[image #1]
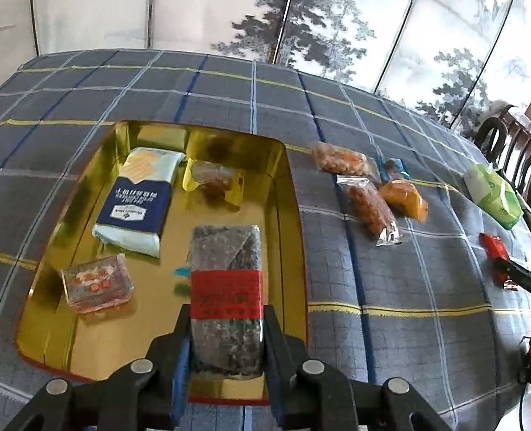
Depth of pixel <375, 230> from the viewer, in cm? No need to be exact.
approx. 29 centimetres
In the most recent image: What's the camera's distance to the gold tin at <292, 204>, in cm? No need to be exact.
approx. 24 centimetres
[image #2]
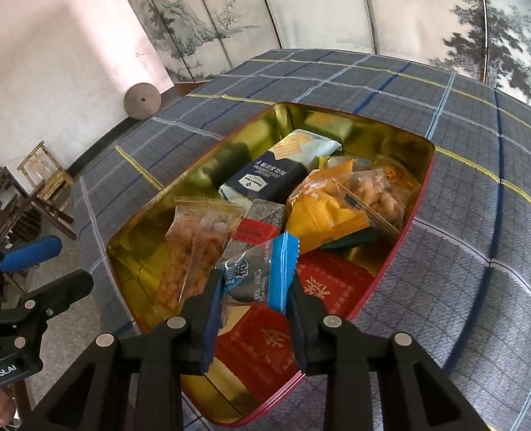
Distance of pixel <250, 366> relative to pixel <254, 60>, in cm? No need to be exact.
approx. 72 centimetres
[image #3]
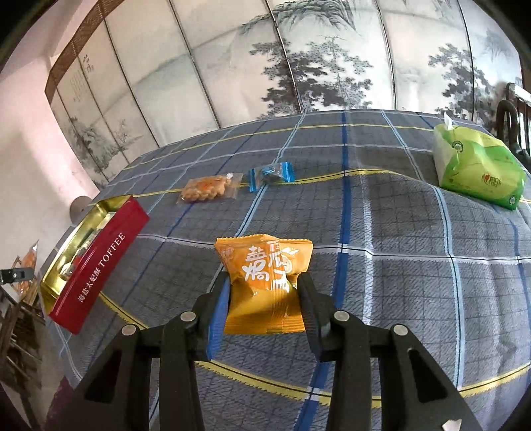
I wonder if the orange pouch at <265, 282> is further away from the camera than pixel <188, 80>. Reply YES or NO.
NO
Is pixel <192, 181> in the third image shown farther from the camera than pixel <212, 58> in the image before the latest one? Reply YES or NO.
NO
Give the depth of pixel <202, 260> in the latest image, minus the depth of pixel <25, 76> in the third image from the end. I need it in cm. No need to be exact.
-19 centimetres
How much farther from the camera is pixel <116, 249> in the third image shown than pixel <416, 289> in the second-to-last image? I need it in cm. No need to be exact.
10 centimetres
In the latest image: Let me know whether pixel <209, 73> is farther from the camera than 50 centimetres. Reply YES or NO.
YES
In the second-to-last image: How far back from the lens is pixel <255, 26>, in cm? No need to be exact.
approx. 101 centimetres
